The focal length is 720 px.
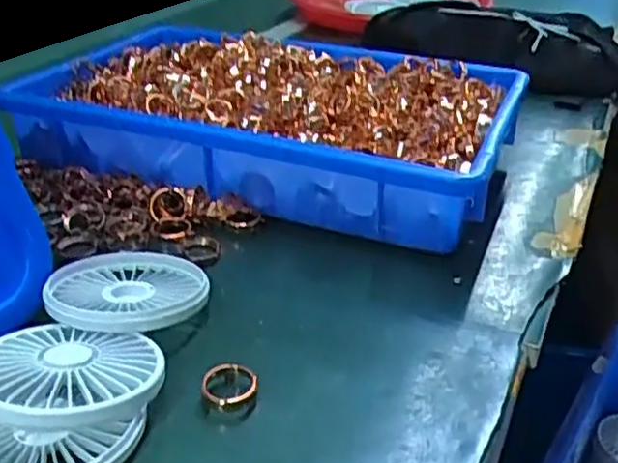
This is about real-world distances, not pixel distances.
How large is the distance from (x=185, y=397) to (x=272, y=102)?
250mm

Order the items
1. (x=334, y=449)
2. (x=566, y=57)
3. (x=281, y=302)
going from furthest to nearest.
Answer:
(x=566, y=57), (x=281, y=302), (x=334, y=449)

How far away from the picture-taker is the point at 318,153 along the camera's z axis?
0.438m

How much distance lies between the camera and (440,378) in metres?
0.364

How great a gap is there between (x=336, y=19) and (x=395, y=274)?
471 mm

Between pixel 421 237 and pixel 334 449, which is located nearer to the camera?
pixel 334 449

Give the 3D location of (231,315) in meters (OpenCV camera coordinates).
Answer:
(-0.043, 0.046, 0.399)

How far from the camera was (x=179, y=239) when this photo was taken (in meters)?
0.454

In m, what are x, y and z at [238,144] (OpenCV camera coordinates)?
(-0.044, -0.055, 0.456)

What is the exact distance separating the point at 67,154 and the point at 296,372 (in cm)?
25.8

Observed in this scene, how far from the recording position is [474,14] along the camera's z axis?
716 millimetres

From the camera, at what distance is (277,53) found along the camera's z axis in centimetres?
57.6

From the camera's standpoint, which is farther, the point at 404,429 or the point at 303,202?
the point at 303,202

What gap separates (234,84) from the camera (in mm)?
551

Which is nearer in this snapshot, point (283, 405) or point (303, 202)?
point (283, 405)

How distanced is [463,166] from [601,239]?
20.36 inches

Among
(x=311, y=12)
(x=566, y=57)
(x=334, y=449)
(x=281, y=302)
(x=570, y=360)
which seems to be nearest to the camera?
(x=334, y=449)

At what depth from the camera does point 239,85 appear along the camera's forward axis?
54.9cm

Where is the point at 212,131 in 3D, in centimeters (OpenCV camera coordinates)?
(-6.1, -6.3, 46.1)

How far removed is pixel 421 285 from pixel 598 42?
17.03 inches

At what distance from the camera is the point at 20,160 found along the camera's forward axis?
530 mm

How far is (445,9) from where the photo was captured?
70.4 centimetres

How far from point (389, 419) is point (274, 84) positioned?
308mm
